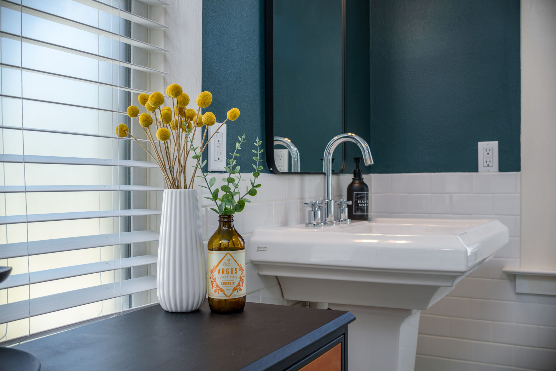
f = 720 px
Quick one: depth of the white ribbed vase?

1.3 meters

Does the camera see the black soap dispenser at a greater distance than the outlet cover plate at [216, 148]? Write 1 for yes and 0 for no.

1

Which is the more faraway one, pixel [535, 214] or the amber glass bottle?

Pixel [535, 214]

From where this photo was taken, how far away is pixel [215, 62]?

1.6 meters

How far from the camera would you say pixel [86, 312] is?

1.4 meters

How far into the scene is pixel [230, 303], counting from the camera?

1.4 meters

